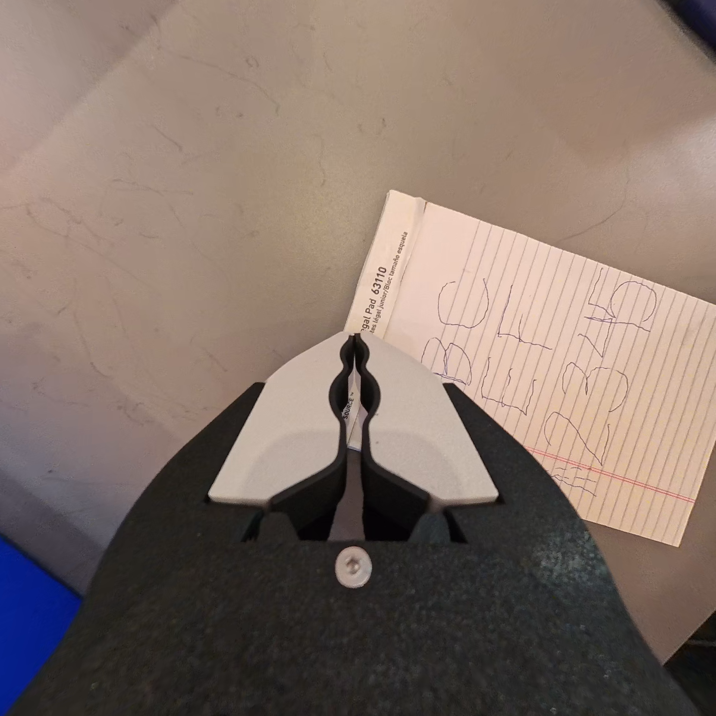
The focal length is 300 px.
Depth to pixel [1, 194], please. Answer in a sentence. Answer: The z-distance from the camera to pixel [1, 194] is 13.9 centimeters.
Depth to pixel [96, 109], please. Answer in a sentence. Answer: The z-distance from the camera to pixel [96, 109] is 14.0 centimeters.
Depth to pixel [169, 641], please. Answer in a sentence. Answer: The z-distance from the camera to pixel [169, 641] is 4.1 centimeters.
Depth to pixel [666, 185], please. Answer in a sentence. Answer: The z-distance from the camera to pixel [666, 185] is 15.7 centimeters.
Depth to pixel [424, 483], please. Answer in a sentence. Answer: The z-distance from the camera to pixel [424, 483] is 6.6 centimeters.
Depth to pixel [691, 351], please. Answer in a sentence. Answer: The z-distance from the camera to pixel [691, 351] is 16.1 centimeters.
